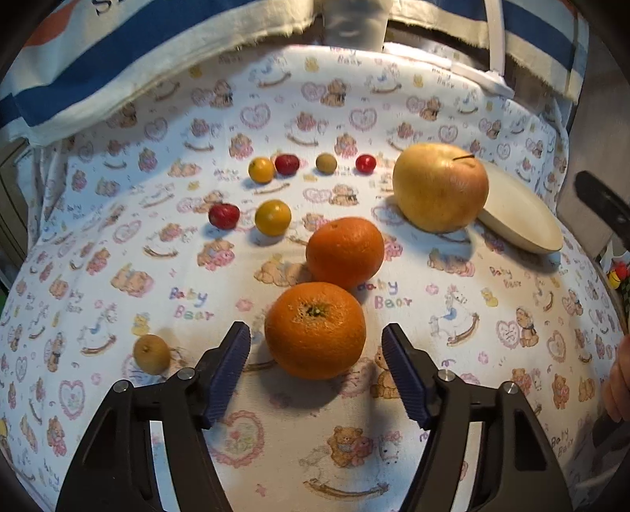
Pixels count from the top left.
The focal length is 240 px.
Of the spot at pixel x=322, y=56 and the spot at pixel x=322, y=381, which is a longer way from the camera? Use a full sentence. Answer: Comparing the spot at pixel x=322, y=381 and the spot at pixel x=322, y=56, the more distant object is the spot at pixel x=322, y=56.
Would you say the spot at pixel x=400, y=273 or the spot at pixel x=387, y=417 is farther from the camera? Use a full sentence. Answer: Out of the spot at pixel x=400, y=273 and the spot at pixel x=387, y=417, the one further from the camera is the spot at pixel x=400, y=273.
How far into the scene is the spot at pixel x=171, y=238, counting from the camera? Use a full sentence. Answer: Seen from the camera, the spot at pixel x=171, y=238 lies at a depth of 0.186 m.
I need to know: is the spot at pixel x=235, y=442 nearer the camera than the spot at pixel x=117, y=172 is? Reply YES or NO. Answer: YES
